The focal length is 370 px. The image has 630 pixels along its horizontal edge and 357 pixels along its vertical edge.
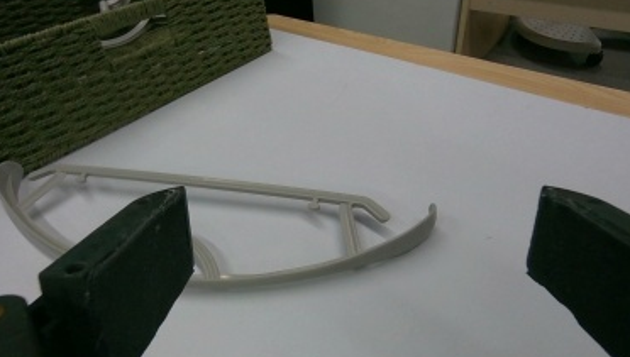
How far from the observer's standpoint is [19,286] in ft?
0.95

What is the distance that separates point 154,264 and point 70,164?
376 mm

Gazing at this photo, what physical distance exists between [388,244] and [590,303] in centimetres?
18.7

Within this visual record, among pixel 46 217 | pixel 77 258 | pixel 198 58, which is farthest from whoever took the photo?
pixel 198 58

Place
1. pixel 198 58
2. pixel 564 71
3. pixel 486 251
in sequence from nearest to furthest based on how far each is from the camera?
pixel 486 251 → pixel 198 58 → pixel 564 71

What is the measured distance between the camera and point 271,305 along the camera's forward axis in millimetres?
252

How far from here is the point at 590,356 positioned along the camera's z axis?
202 millimetres

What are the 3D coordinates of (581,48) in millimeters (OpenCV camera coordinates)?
(1145, -560, 1529)

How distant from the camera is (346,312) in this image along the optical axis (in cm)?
24.1

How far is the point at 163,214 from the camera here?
8.0 centimetres

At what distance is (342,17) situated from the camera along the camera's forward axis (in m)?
1.73

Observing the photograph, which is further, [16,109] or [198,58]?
[198,58]

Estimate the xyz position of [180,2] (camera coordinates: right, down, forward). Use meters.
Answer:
(-0.160, -0.211, 0.442)

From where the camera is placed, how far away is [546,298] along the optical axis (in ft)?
0.76

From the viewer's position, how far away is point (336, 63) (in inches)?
20.15

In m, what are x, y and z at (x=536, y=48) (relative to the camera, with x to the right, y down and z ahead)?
(1.074, -0.633, 1.740)

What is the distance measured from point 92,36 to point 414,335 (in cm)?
41.6

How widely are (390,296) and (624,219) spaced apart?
18.7cm

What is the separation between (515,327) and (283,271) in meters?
0.15

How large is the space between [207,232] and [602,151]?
1.165 feet

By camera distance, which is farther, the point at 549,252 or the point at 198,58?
the point at 198,58

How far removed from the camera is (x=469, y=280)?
9.70 inches
